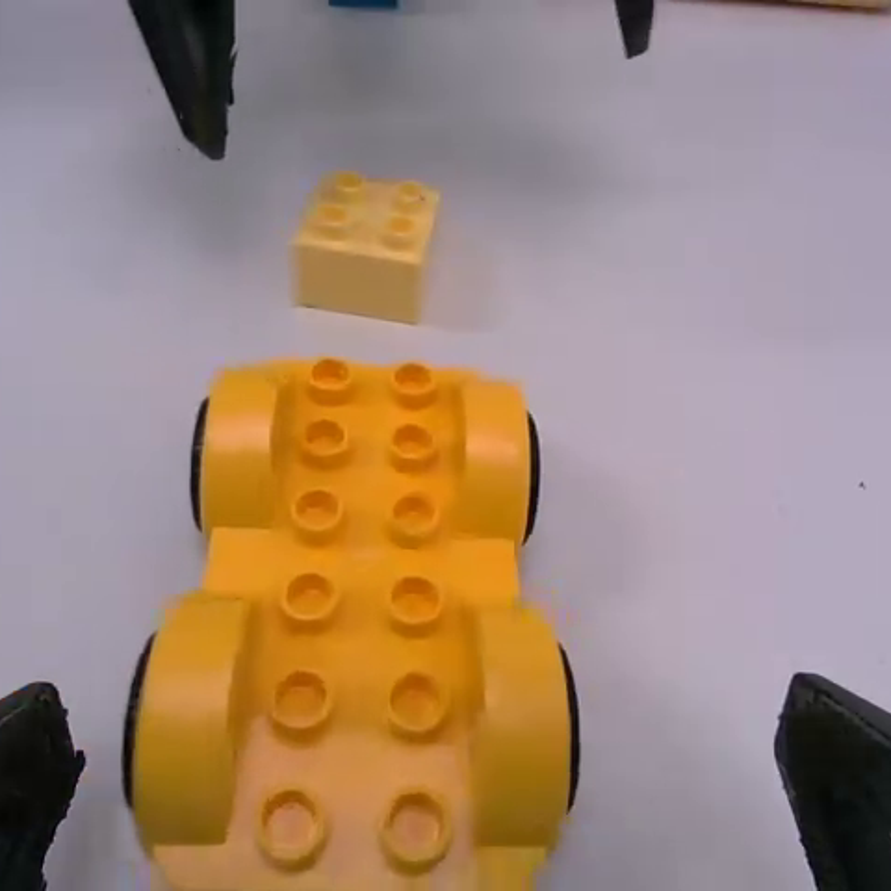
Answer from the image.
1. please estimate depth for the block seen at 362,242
That's 7.0 in.
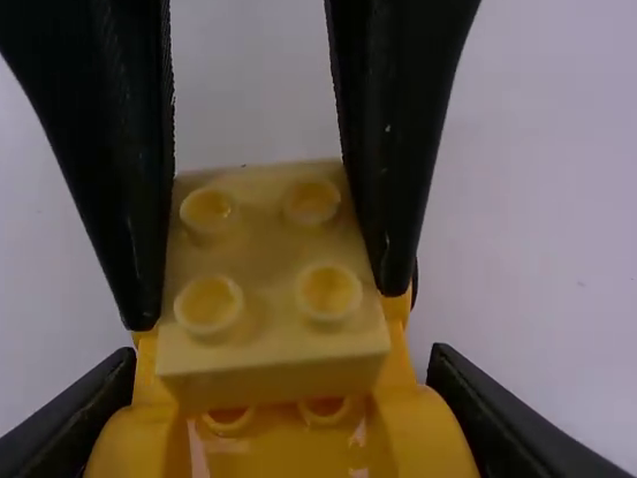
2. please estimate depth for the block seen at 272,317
That's 2.8 in.
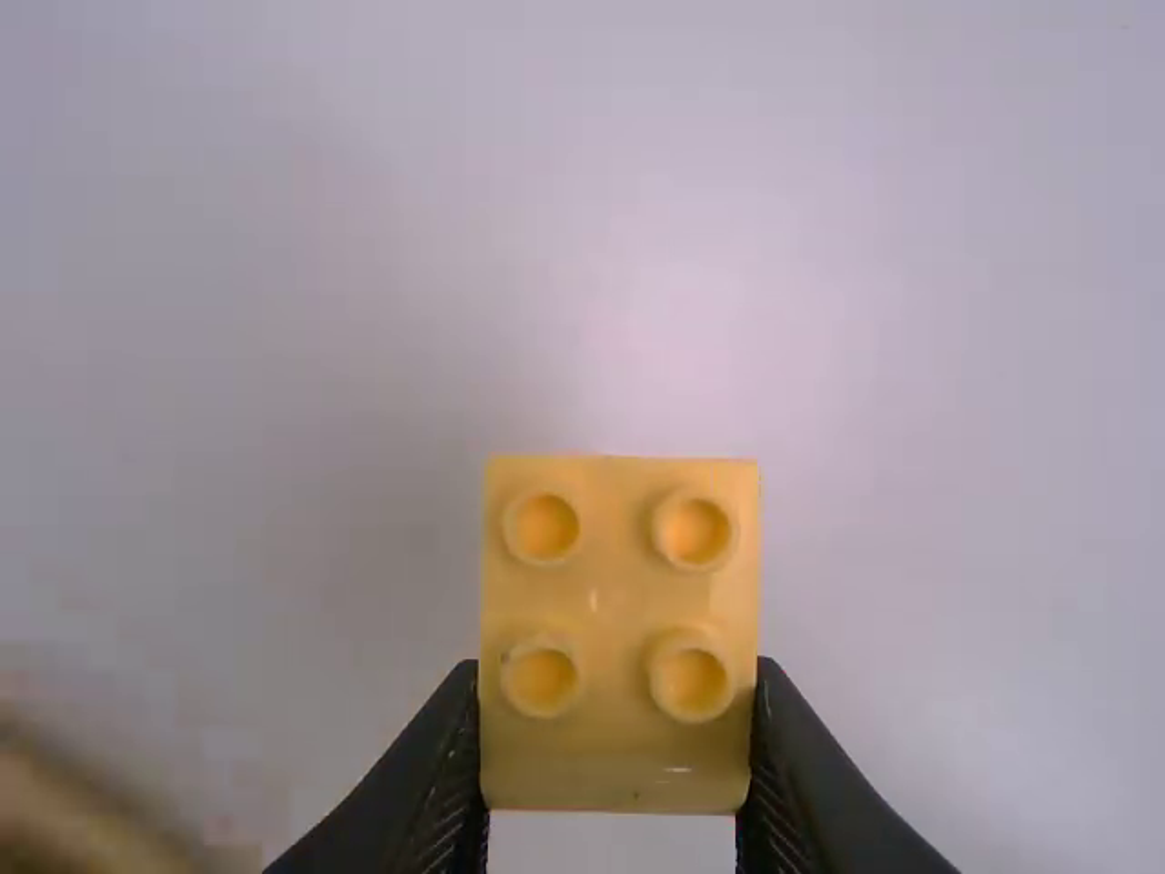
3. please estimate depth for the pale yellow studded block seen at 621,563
That's 3.2 in.
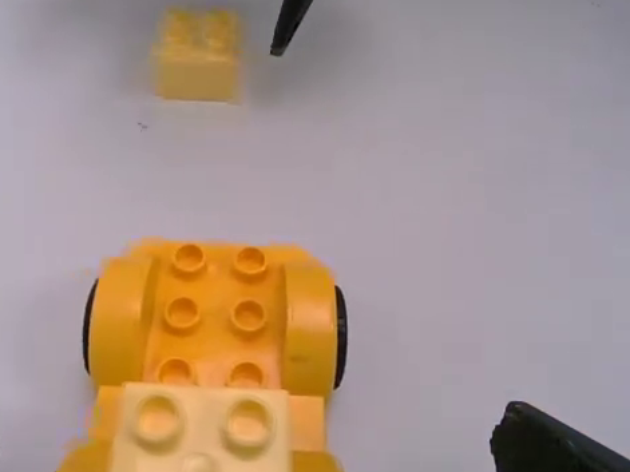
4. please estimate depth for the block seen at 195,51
That's 7.9 in.
